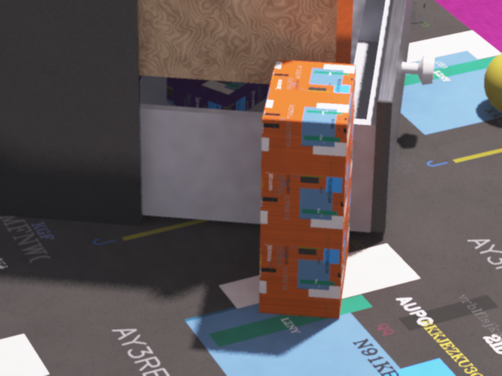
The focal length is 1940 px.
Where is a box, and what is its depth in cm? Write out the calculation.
Pixel: (306, 188)
Edge pixels: (299, 315), (310, 62)
Apparent size = √((310 - 299)² + (315 - 62)²) = 253 px
Real size ≈ 19.6 cm
Depth = focal length · real size / apparent size = 1940 · 19.6 / 253 = 150.3 cm
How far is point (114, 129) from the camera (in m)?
1.58
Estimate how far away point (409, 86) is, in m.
1.84
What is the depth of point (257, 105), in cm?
179.0
